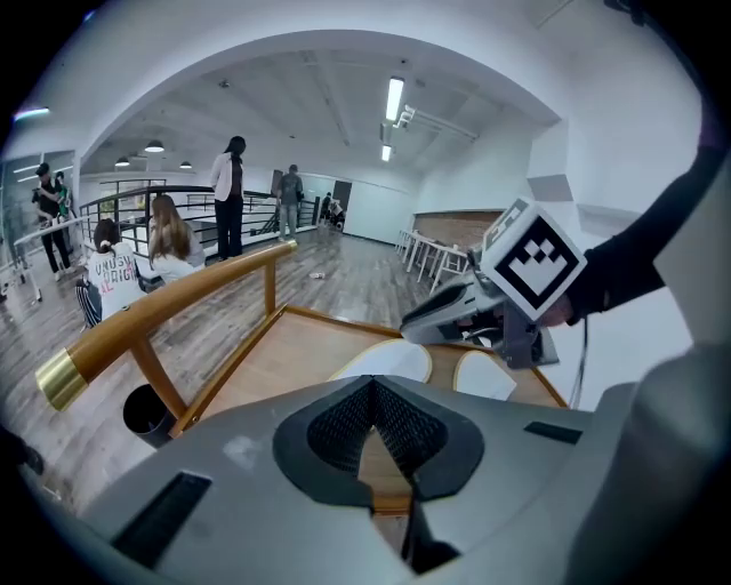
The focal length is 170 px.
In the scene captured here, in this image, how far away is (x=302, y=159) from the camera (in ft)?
14.85

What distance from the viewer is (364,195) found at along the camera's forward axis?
5104 millimetres

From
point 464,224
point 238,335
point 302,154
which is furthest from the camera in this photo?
point 302,154

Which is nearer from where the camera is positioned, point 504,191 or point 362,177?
point 504,191

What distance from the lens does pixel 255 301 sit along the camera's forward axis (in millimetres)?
1420

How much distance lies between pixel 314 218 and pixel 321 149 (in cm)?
230.8

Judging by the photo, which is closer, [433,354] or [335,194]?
[433,354]

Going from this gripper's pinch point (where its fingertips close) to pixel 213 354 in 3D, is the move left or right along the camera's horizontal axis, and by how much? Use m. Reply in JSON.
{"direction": "left", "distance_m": 0.970}

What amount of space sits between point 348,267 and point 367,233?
306.0cm

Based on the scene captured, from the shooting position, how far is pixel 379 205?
17.020 ft

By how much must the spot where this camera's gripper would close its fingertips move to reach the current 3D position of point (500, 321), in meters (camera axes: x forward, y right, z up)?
(0.023, 0.110, 0.028)

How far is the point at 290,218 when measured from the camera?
131.70 inches

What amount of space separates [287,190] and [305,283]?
241.5 cm

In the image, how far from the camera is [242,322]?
1.14 m

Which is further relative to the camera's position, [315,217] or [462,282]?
[315,217]

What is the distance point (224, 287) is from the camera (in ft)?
4.80

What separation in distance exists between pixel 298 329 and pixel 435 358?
0.892 ft

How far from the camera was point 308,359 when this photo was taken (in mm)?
253

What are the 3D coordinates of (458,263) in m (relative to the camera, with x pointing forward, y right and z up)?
(2.338, 1.290, 0.431)

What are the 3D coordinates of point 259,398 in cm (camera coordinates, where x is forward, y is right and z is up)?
(17.3, -13.5, -13.0)

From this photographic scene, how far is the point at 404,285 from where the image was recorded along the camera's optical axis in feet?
8.88

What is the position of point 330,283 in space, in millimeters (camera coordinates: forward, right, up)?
(2138, -488, 114)

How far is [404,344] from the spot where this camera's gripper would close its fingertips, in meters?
0.23

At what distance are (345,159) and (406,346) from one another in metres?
6.19

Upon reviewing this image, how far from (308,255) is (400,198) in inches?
148.57

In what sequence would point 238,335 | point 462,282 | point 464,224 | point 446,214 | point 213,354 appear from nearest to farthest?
point 462,282, point 213,354, point 238,335, point 464,224, point 446,214

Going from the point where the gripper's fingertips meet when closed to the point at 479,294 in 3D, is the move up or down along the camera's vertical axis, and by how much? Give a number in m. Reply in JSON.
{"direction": "up", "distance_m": 0.052}
